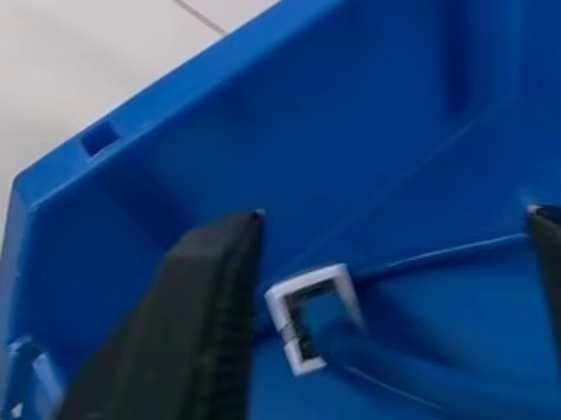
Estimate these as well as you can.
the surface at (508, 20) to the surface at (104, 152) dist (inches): 4.4
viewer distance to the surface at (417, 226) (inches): 7.8
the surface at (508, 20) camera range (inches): 7.2
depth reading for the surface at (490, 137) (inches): 8.1
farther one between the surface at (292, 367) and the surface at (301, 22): surface at (292, 367)
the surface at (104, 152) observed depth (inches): 5.8
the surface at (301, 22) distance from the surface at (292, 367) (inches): 3.6
